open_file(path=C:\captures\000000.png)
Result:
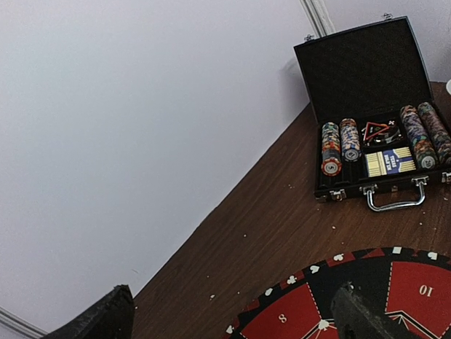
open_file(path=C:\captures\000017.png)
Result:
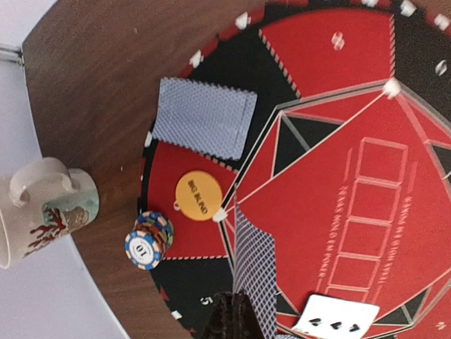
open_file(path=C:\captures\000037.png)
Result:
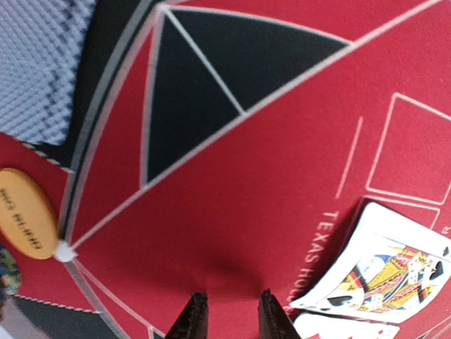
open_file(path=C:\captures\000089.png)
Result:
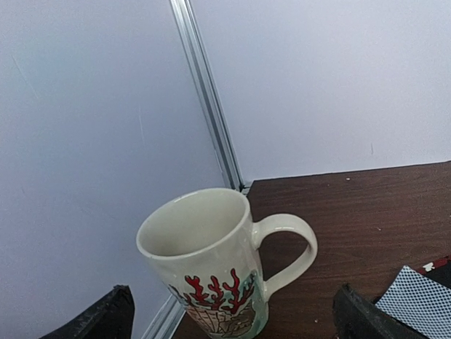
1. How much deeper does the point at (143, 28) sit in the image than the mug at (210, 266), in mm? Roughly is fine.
184 mm.
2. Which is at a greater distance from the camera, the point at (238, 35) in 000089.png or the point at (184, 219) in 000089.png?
That would be the point at (238, 35) in 000089.png.
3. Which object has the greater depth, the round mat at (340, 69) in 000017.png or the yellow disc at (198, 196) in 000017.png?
the yellow disc
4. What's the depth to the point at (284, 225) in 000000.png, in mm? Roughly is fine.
446 mm.
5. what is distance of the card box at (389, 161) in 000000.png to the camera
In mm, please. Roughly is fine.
About 378 mm from the camera.
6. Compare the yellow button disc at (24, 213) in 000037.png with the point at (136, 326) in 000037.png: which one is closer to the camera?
The yellow button disc at (24, 213) in 000037.png, I think.
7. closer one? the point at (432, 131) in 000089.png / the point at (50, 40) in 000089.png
The point at (50, 40) in 000089.png is in front.
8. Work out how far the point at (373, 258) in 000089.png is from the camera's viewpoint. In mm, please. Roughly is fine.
Around 242 mm.
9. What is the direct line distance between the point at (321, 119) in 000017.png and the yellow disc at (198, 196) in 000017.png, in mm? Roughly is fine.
They're about 134 mm apart.
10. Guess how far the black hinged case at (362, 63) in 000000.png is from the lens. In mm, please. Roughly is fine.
I'd estimate 469 mm.
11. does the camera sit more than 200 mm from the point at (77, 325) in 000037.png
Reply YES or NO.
NO
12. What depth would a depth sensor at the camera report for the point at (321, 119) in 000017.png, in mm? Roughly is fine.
It's roughly 200 mm from the lens.
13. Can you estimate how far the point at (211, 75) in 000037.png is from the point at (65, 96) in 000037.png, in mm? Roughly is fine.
Close to 50 mm.
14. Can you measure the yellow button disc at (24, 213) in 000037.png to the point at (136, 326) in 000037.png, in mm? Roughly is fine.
That's roughly 84 mm.
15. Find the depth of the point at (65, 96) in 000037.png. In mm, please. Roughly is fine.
Close to 69 mm.
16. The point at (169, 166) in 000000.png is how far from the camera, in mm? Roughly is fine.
The point at (169, 166) in 000000.png sits about 521 mm away.
